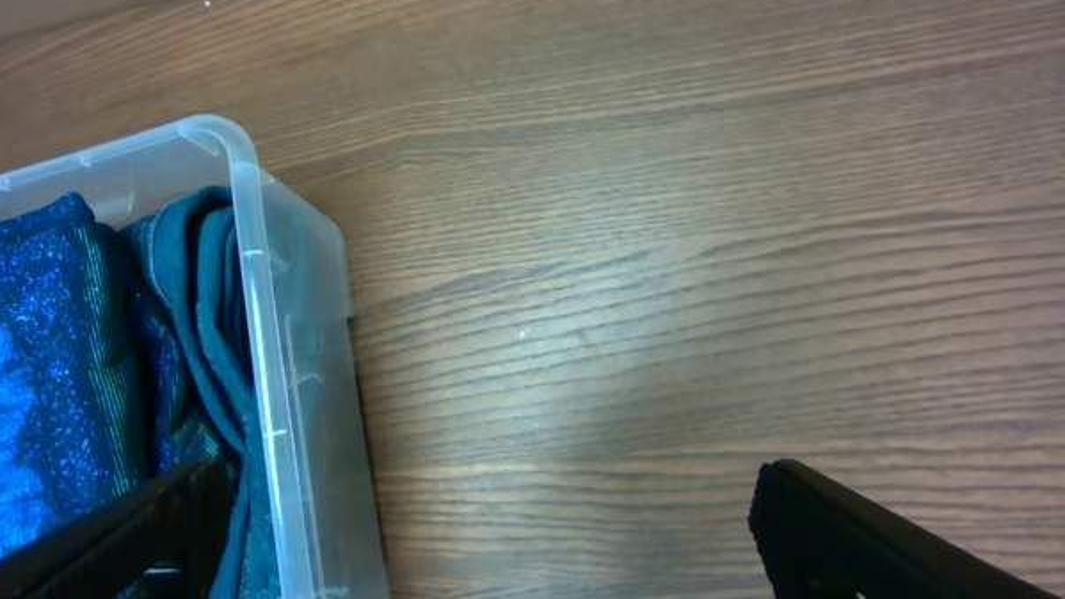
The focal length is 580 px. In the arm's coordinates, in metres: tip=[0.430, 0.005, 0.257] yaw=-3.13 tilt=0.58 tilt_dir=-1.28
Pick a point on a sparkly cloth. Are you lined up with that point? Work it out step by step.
Sparkly cloth: at (16, 368)
Spot straight below the gripper: (571, 388)
Error right in the picture ≈ -0.255 m
Error up in the picture ≈ 0.012 m
Picture right, in the arm's axes = (cos(yaw), sin(yaw)) = (cos(-3.13), sin(-3.13)) = (-1.000, -0.012)
Picture up, in the arm's axes = (-sin(yaw), cos(yaw)) = (0.012, -1.000)
Move = error right × picture right + error up × picture up = -0.255 × (-1.000, -0.012) + 0.012 × (0.012, -1.000) = (0.255, -0.009) m
New position = tip + move = (0.430, 0.005) + (0.255, -0.009) = (0.685, -0.004) m
Distance to move = √(0.255² + (-0.009)²) = 0.255 m
Lined up (within 0.02 m)? 0.255 ≥ 0.02, so no
